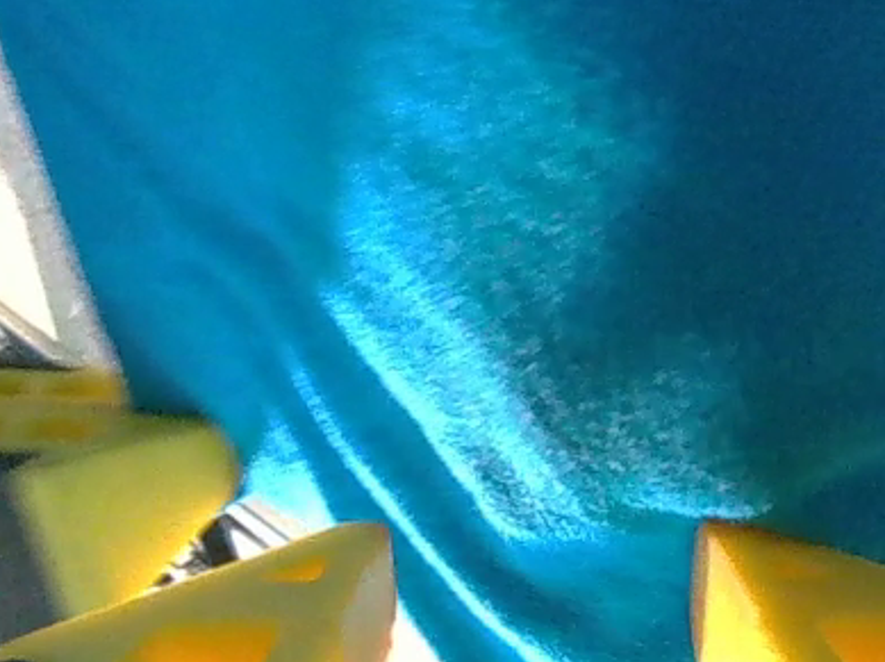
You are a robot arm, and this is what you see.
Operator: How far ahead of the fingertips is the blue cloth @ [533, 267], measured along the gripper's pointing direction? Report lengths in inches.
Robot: About 0.4 in
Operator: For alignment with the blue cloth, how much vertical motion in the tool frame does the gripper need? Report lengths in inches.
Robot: 1.2 in up
